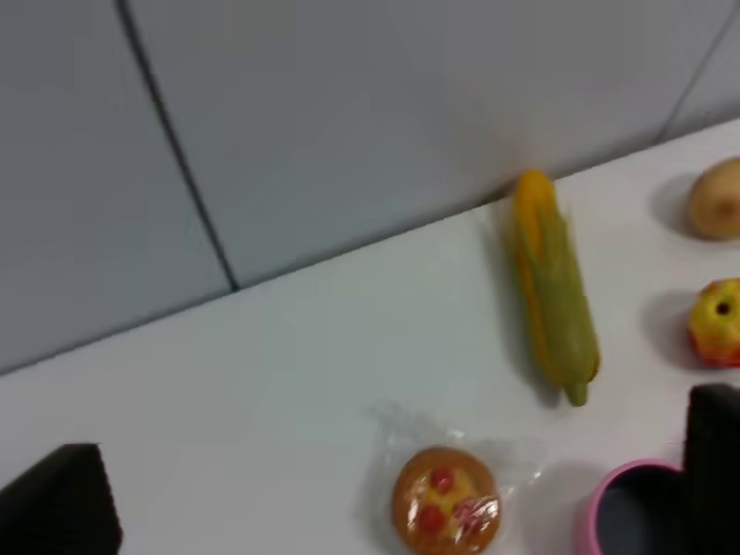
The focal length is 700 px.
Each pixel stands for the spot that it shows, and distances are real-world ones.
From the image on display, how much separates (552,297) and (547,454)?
11.2 cm

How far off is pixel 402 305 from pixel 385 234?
0.267 feet

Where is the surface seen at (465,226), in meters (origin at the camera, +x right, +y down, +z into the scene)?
(0.078, -0.039, 0.571)

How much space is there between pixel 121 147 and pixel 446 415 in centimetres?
27.4

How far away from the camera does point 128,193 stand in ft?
1.396

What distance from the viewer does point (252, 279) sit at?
552 millimetres

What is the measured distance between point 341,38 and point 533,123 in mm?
215

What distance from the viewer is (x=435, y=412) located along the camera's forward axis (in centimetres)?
49.2

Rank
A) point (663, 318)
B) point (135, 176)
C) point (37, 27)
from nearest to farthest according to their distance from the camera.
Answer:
1. point (37, 27)
2. point (135, 176)
3. point (663, 318)

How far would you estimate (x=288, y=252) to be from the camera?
55.0 centimetres

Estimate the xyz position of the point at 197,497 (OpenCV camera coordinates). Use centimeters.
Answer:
(-11.2, 14.6, 46.1)

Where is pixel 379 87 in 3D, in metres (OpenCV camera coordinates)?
(0.007, -0.117, 0.442)

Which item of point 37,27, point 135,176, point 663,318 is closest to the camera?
point 37,27

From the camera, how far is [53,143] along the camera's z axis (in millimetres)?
372

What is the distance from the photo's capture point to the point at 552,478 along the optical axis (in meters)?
0.477

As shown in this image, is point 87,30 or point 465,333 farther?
point 465,333

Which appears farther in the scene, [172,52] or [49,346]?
[49,346]

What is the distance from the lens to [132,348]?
51.1 centimetres

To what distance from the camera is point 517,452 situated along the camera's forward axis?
19.06 inches

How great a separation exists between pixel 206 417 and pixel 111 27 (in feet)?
0.874

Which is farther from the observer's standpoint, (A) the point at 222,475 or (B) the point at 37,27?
(A) the point at 222,475

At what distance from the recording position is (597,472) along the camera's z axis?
491mm

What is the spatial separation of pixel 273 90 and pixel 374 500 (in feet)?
0.871
